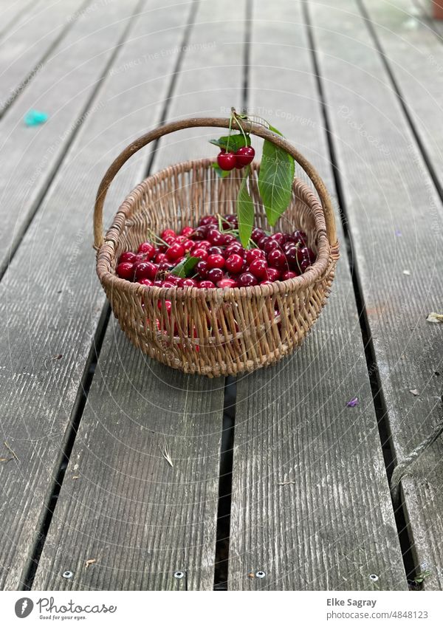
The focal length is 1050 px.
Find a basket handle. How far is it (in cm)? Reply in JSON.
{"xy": [220, 124], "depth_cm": 108.0}
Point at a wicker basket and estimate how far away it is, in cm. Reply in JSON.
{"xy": [213, 311], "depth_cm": 103.1}
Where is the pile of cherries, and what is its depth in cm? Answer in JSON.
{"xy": [218, 256], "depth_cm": 117.2}
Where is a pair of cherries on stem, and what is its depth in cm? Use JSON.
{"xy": [235, 158], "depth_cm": 113.6}
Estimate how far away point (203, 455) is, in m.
1.046
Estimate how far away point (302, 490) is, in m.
1.008
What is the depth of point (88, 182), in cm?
153.4
